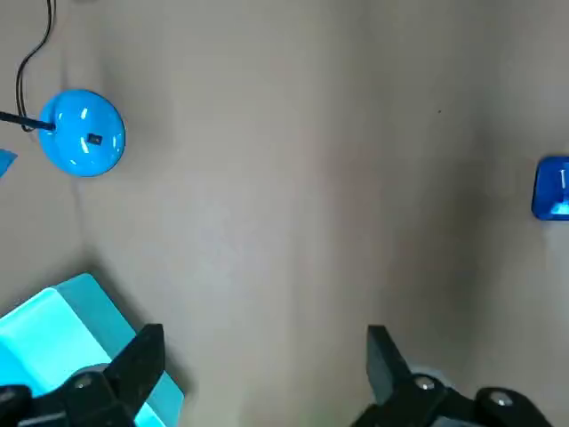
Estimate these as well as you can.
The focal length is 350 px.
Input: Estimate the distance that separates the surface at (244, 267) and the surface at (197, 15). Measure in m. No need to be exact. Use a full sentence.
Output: From the surface at (244, 267) to the surface at (197, 15) it is 0.42 meters.
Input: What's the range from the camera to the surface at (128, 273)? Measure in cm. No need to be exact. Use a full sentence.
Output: From the viewpoint of this photo, the surface at (128, 273) is 62 centimeters away.
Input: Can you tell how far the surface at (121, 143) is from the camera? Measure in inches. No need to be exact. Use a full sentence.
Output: The surface at (121, 143) is at a depth of 23 inches.
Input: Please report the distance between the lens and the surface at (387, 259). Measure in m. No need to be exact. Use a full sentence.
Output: The surface at (387, 259) sits 0.61 meters from the camera.
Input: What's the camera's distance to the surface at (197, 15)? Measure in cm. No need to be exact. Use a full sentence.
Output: The camera is separated from the surface at (197, 15) by 55 centimeters.
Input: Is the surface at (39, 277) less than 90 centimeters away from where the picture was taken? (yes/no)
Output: yes
